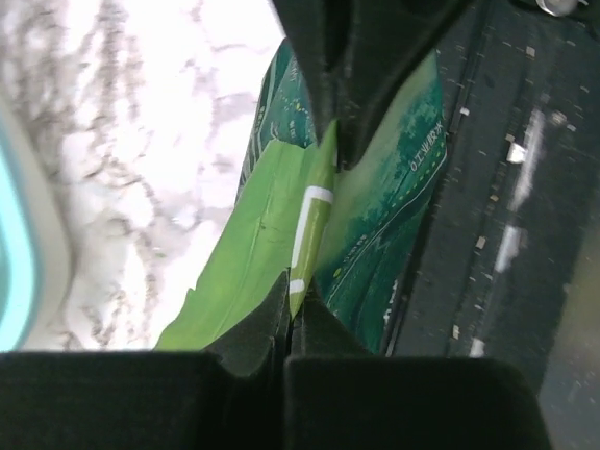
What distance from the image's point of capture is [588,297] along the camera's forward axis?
321mm

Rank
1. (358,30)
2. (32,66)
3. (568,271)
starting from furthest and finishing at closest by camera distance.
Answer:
(32,66)
(568,271)
(358,30)

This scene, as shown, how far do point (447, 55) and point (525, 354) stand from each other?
25.5 cm

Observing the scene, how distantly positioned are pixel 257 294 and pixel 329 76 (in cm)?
9.5

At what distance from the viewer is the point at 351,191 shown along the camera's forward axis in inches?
5.66

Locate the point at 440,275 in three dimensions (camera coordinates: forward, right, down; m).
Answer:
(0.330, 0.115, 0.042)

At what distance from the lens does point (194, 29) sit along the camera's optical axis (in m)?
0.34

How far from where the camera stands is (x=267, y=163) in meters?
0.18

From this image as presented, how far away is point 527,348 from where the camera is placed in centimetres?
32.2

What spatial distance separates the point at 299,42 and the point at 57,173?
1.074ft

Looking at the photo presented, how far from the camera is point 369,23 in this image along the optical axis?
70 millimetres

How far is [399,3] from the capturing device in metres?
0.06

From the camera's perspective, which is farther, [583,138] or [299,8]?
[583,138]

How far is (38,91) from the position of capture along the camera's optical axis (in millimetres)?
346

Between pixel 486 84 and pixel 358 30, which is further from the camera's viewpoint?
pixel 486 84

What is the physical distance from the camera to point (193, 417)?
36 mm

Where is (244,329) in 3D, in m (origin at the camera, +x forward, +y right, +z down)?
(0.094, -0.013, 0.024)

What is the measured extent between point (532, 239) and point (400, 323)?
5.04 inches

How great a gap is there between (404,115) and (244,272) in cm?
8.8

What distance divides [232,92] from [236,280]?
0.707 feet

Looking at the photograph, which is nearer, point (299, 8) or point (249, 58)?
point (299, 8)

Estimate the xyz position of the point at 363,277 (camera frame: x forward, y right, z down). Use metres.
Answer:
(0.176, 0.027, 0.023)

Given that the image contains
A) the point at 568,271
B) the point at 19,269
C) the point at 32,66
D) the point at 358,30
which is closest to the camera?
the point at 358,30
